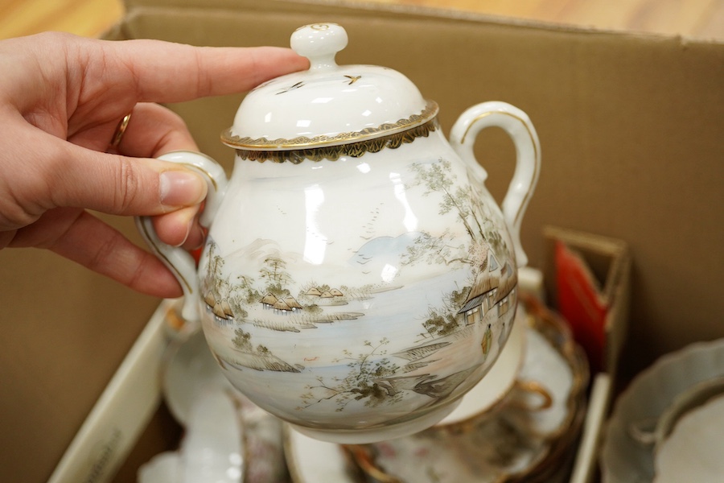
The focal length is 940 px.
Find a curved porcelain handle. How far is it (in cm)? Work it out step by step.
Pixel: (181, 254)
Endpoints: (181, 314), (199, 153)
Size in pixels = sqrt((199 - 181)^2 + (314 - 153)^2) = 162 px
True size ≈ 5.7 cm
Depth = focal length * true size / size in pixels = 940 * 5.7 / 162 = 33.1 cm
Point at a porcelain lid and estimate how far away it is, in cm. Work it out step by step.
Pixel: (326, 101)
Endpoints: (236, 115), (416, 88)
Size in pixels = sqrt((416 - 236)^2 + (115 - 88)^2) = 182 px
True size ≈ 5.9 cm
Depth = focal length * true size / size in pixels = 940 * 5.9 / 182 = 30.5 cm
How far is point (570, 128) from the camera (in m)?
0.437
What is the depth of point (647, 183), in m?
0.431
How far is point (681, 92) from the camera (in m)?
0.393
